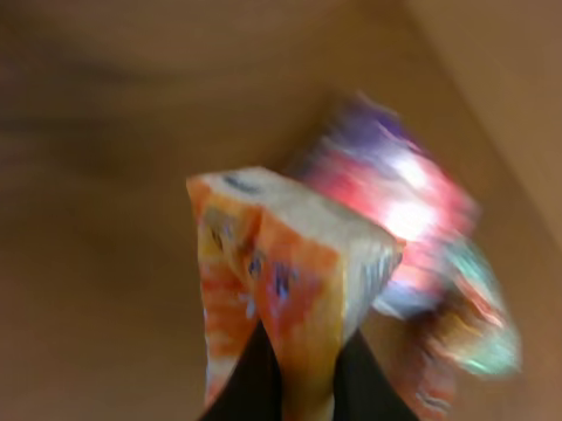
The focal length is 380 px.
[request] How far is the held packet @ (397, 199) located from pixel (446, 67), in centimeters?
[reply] 28.4 centimeters.
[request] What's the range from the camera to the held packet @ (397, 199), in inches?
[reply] 10.9 inches.
